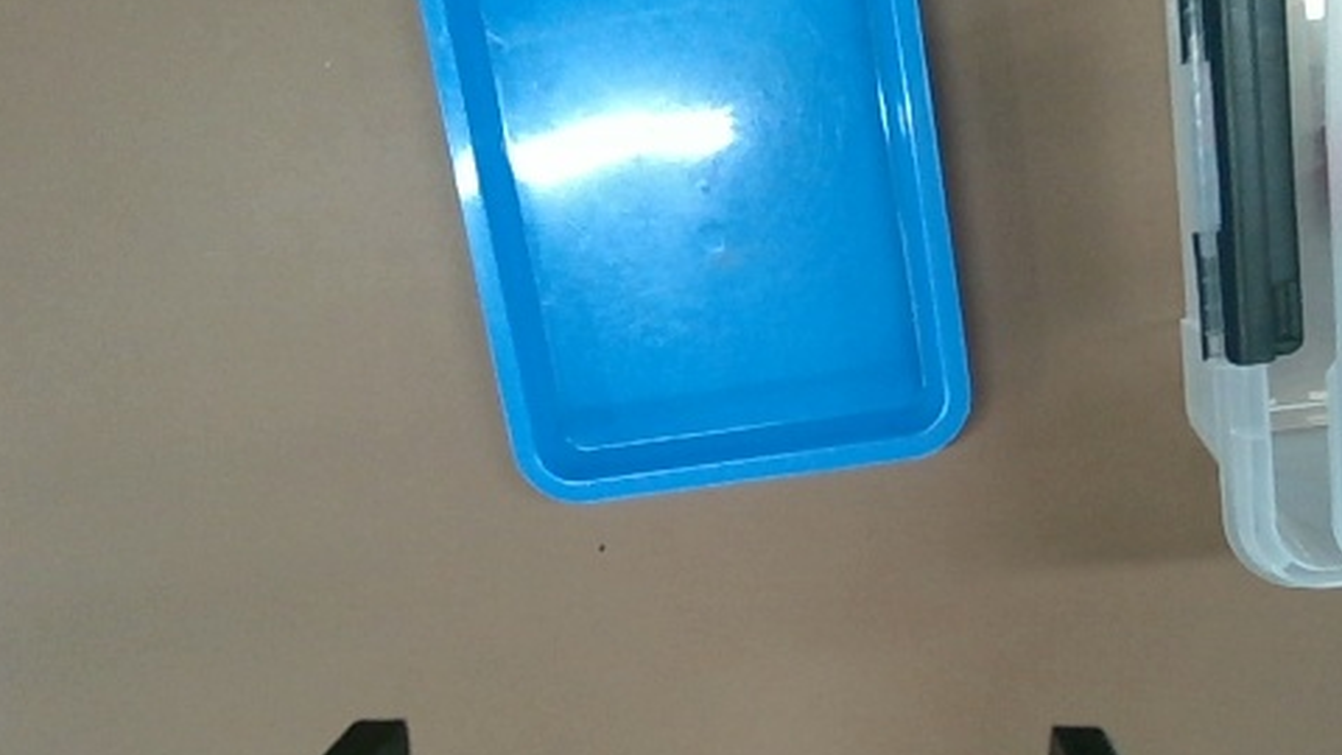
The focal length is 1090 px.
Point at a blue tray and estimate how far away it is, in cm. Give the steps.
Pixel: (680, 54)
Edges: (464, 214), (933, 136)
Size in pixels = √((933 − 464)² + (214 − 136)²) = 475 px
Physical size ≈ 26.2 cm
Depth = focal length × physical size / size in pixels = 1090 × 26.2 / 475 = 60.1 cm
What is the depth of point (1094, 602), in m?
0.647
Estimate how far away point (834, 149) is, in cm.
60.7
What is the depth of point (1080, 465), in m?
0.631
